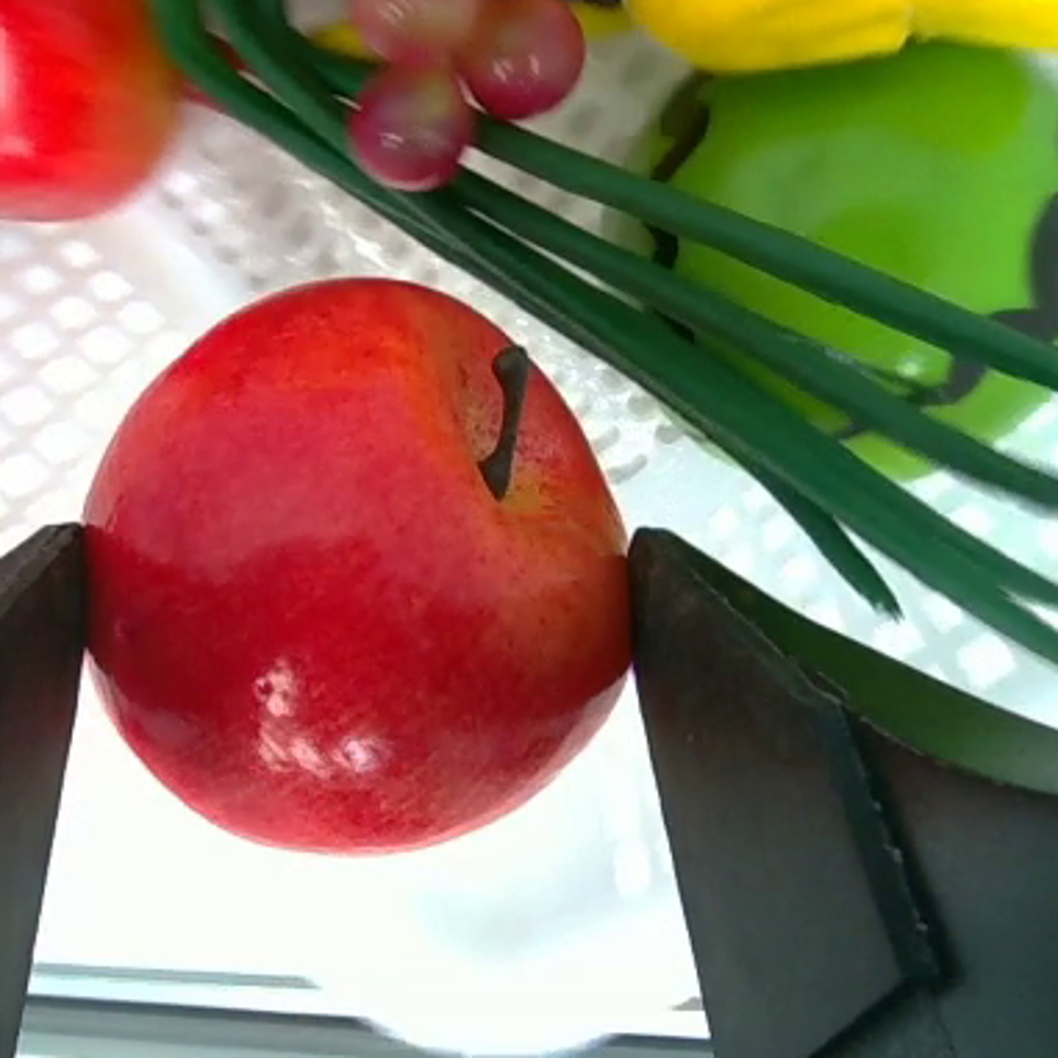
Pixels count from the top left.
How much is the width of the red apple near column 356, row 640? 2.6 in
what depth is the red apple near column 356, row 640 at 4.7 in
